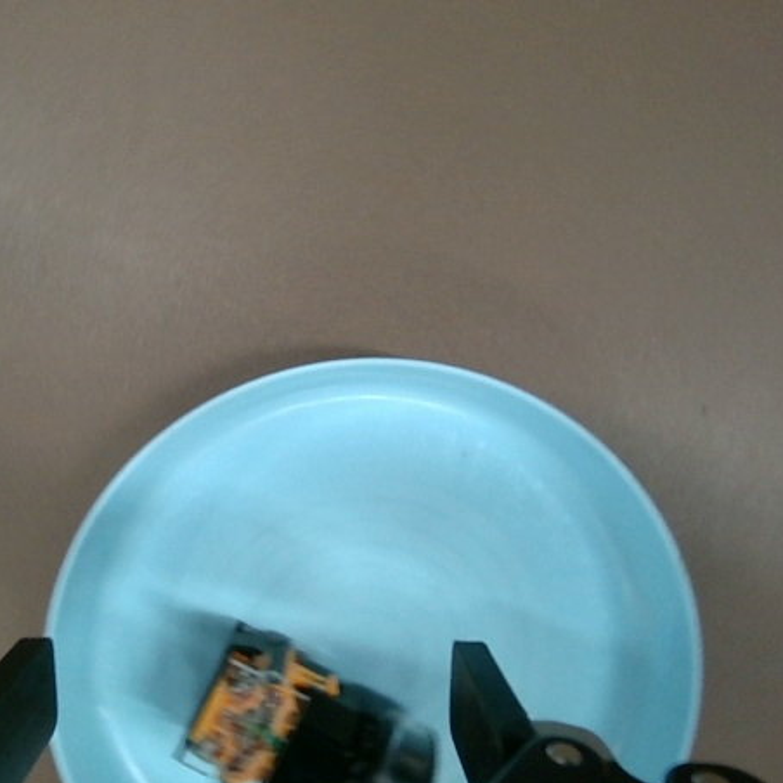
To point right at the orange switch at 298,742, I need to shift 1.1 centimetres to the right and 2.5 centimetres down.
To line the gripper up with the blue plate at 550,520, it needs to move 8.6 centimetres to the right.
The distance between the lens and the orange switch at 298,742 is 18.0 centimetres.
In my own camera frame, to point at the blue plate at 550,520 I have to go up.
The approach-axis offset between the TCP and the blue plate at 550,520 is 3.7 centimetres.
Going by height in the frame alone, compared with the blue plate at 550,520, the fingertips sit lower.
